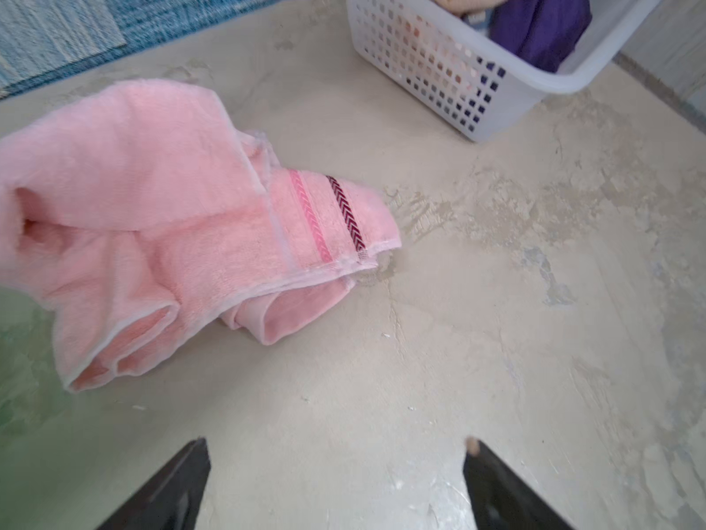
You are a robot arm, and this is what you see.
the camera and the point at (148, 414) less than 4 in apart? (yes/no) no
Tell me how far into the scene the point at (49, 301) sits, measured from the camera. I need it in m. 0.197 m
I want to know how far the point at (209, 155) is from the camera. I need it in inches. 8.2 in
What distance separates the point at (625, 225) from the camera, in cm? 31.9 cm
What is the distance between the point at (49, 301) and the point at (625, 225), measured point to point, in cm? 51.0 cm
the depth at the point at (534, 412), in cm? 24.4 cm
